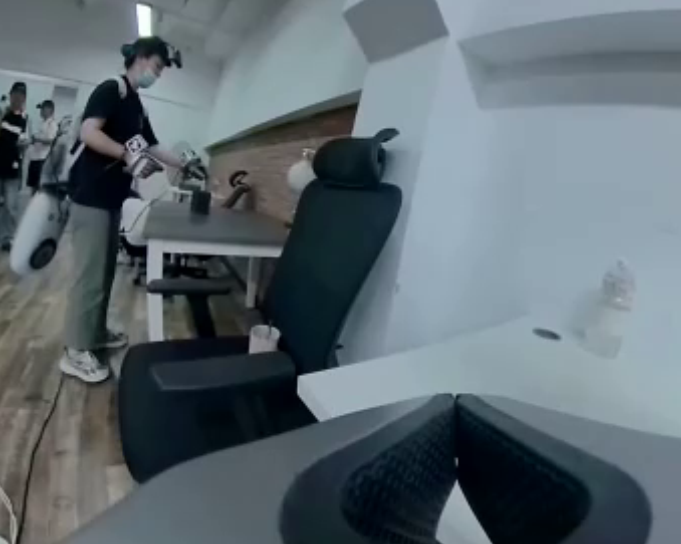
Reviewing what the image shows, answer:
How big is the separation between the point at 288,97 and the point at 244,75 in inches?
76.31

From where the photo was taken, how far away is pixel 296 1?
210.9cm

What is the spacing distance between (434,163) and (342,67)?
2.889 ft

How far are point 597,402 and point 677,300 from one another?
1.088 feet

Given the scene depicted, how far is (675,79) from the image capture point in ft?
0.97

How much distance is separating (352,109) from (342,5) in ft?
2.18

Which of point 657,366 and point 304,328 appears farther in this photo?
point 304,328

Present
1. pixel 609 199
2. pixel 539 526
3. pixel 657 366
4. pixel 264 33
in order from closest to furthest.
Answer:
pixel 539 526, pixel 657 366, pixel 609 199, pixel 264 33

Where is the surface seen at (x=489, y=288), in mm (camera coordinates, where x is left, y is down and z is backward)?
(-399, 50, -760)

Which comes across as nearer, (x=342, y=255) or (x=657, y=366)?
(x=657, y=366)

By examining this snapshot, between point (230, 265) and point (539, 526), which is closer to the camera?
point (539, 526)

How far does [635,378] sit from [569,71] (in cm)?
74.4

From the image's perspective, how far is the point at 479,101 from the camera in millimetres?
748

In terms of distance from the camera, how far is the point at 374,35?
2.789ft

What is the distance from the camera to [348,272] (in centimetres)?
70.3

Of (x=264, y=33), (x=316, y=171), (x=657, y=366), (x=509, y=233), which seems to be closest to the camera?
(x=657, y=366)

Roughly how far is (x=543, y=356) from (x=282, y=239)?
1.14 metres

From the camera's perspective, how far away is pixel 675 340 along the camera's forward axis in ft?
1.15

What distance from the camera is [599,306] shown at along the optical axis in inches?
17.07

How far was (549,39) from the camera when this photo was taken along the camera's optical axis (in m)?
0.48

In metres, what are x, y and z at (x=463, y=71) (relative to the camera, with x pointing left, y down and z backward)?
(-0.305, -0.572, -0.699)

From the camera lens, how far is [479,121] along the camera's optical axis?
0.76m

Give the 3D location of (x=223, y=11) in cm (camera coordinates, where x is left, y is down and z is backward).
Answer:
(173.1, -313.6, -322.1)
